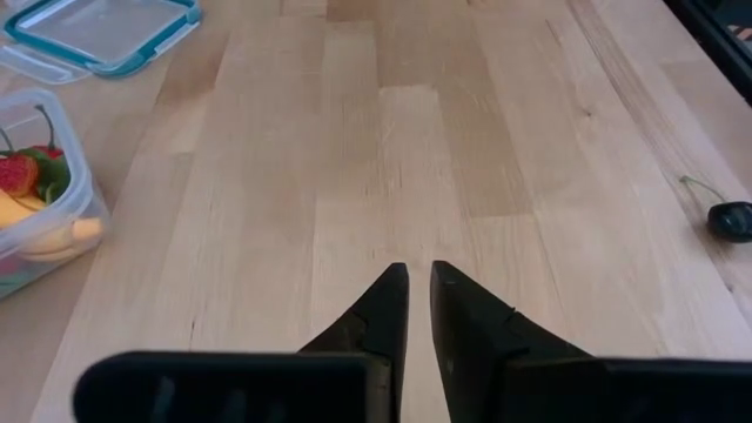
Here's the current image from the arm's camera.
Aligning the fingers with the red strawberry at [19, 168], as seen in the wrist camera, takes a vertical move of 5 millimeters up.
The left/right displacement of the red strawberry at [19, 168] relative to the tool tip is 225 millimeters left.
